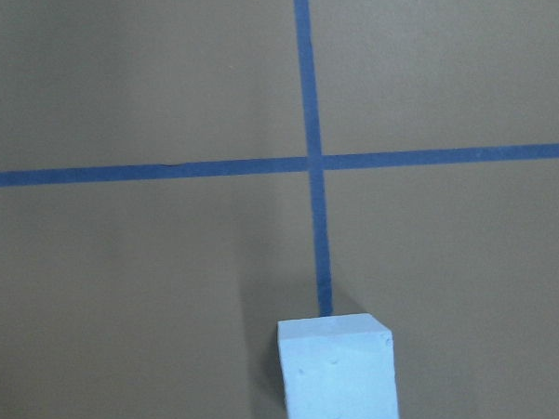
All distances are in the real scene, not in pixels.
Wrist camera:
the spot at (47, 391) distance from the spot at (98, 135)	17.4 centimetres.
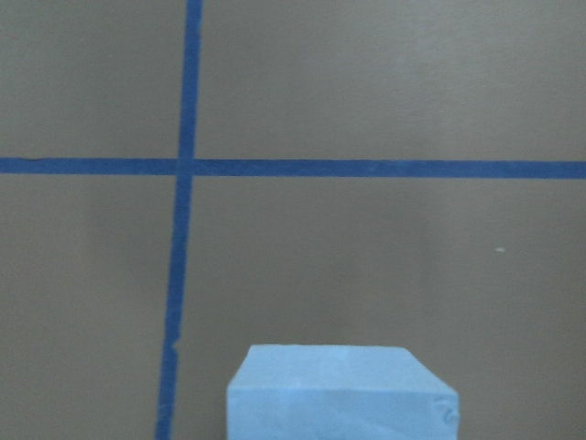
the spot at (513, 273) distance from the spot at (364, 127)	11.7 centimetres.
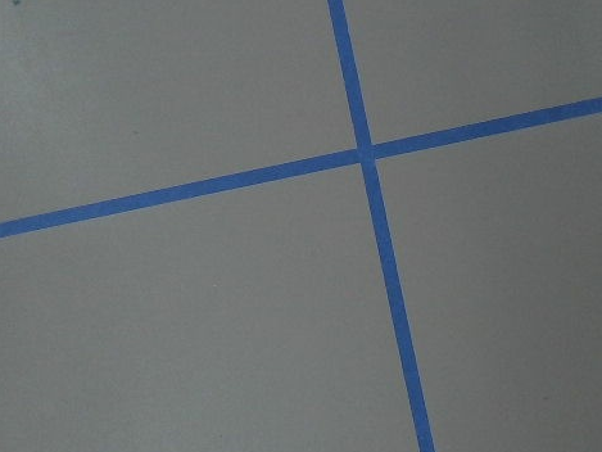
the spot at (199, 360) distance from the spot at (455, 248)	19.0 centimetres.
